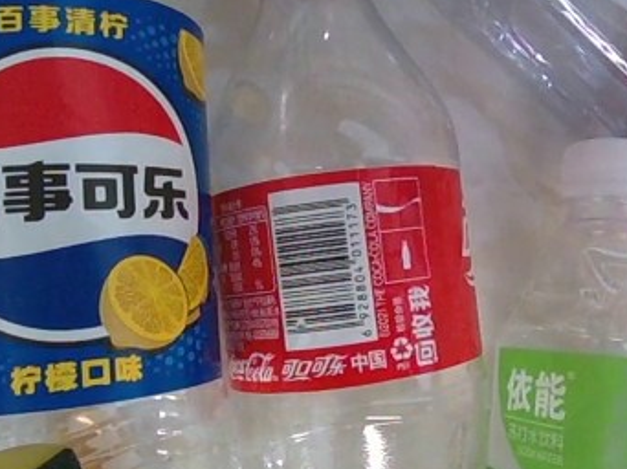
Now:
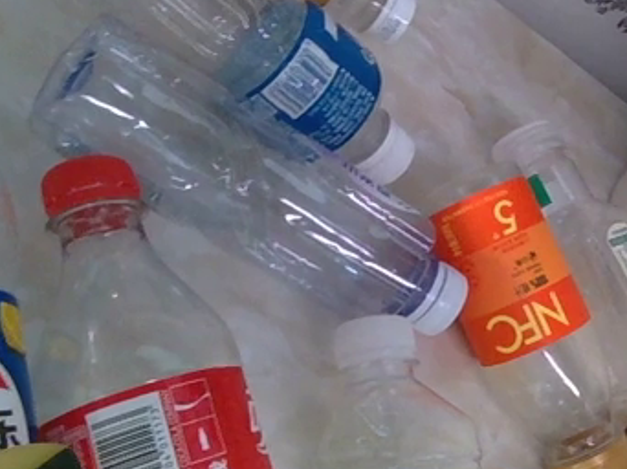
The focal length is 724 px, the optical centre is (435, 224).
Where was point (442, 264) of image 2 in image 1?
out of view
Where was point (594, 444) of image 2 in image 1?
out of view
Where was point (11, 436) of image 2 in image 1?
[178, 204]
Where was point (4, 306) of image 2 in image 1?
[185, 36]
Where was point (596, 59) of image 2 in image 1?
out of view
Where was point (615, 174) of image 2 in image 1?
out of view
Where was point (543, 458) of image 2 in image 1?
out of view
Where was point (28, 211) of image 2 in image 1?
out of view
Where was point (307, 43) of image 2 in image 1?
out of view
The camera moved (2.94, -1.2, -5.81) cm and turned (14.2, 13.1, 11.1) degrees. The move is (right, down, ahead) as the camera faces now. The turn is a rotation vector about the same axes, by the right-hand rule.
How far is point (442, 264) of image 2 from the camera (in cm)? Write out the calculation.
Match in image 1: out of view, so can't triangulate
Estimated depth ≈ 31.7 cm
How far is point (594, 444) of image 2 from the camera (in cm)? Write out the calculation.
Match in image 1: out of view, so can't triangulate
Estimated depth ≈ 33.4 cm
